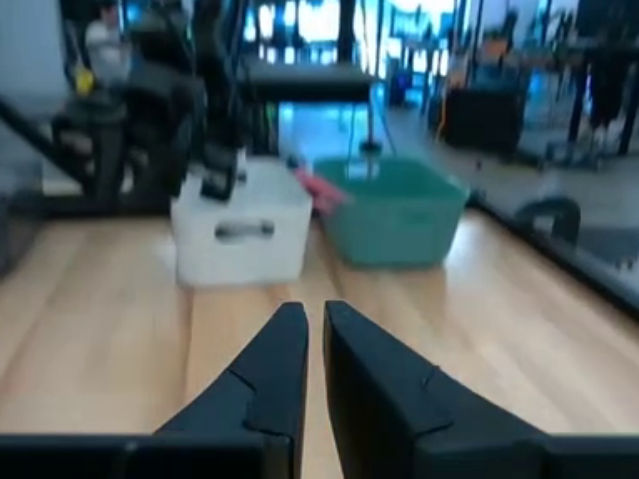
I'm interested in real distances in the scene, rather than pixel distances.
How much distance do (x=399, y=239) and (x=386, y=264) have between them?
3.3cm

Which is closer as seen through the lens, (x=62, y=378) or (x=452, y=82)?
(x=62, y=378)

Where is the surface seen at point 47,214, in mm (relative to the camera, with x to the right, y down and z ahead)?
(-361, -33, 684)

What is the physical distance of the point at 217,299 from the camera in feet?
1.661

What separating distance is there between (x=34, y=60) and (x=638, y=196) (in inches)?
208.54

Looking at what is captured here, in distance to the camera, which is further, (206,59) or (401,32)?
(401,32)

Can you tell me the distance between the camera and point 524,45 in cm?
486.4

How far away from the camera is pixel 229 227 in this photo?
50.5 centimetres

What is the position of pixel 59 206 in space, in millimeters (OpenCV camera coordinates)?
(-345, -44, 685)

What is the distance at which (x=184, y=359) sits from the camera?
415 mm

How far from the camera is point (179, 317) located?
0.474 m

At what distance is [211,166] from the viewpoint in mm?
516

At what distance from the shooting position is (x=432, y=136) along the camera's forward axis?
203.98 inches

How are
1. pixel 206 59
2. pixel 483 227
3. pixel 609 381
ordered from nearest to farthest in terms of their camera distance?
pixel 609 381 → pixel 206 59 → pixel 483 227

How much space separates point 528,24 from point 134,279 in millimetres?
5108

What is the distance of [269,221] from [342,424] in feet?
1.415

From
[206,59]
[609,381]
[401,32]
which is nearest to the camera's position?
[609,381]

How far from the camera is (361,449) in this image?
75 mm

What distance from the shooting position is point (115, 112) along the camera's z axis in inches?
19.27

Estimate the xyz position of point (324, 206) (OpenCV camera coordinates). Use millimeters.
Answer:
(4, -35, 572)

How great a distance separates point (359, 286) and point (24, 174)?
16.97 inches

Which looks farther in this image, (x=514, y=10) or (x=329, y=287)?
(x=514, y=10)

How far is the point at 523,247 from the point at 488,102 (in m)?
4.336
